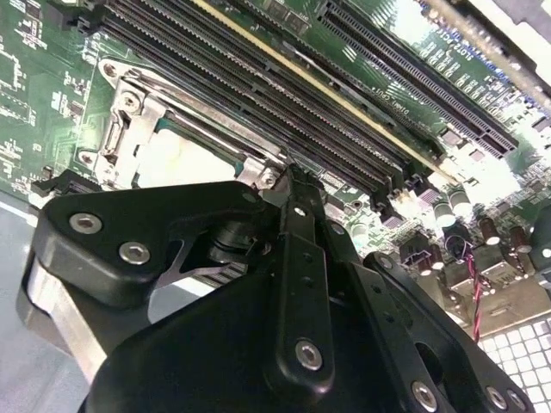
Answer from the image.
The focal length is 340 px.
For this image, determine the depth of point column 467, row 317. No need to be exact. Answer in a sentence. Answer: It's roughly 7 inches from the lens.
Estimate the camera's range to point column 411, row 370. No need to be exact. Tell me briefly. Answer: 3 inches, roughly.
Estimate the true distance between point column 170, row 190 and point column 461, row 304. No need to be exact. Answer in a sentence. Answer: I'd say 6 inches.
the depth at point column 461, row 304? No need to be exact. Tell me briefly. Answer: Maybe 7 inches.
